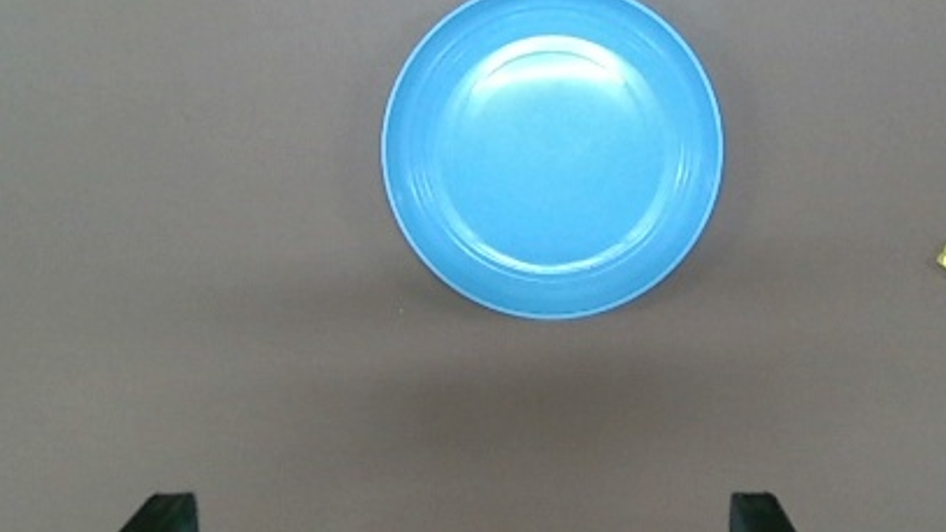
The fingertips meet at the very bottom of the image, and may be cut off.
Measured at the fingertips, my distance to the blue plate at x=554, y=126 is 388 millimeters.
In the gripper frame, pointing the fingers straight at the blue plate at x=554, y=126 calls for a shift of 28 millimeters right and 56 millimeters up.
